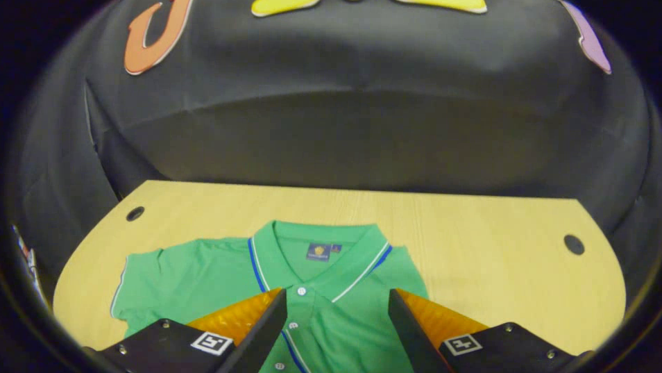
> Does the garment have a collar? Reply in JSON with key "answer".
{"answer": "yes"}
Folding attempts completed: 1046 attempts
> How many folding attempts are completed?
1046 attempts
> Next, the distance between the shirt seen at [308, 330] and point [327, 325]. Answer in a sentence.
As the crow flies, the shirt seen at [308, 330] to point [327, 325] is 0.8 in.
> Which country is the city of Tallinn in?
Estonia
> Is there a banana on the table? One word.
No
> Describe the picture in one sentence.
A green polo shirt lies on a light wooden table in front of a black fabric backdrop, with two gripper fingers in the foreground.
